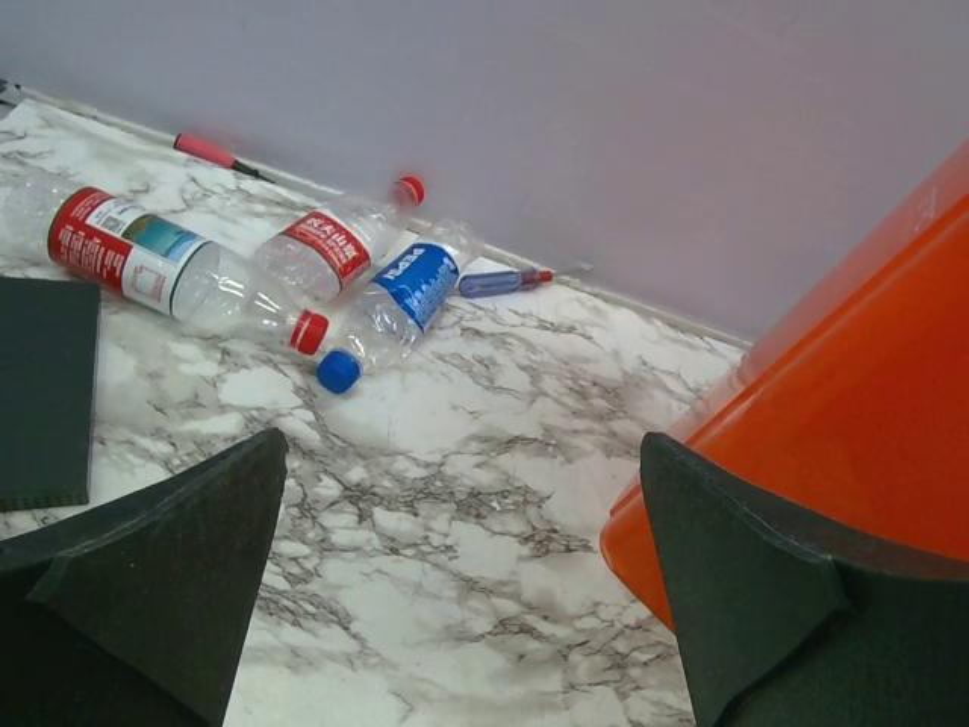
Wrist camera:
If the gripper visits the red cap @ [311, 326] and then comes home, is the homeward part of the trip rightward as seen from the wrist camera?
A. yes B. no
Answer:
A.
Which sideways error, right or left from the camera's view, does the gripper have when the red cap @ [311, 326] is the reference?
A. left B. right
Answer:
B.
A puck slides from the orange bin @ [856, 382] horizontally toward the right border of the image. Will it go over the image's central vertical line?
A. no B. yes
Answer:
A.
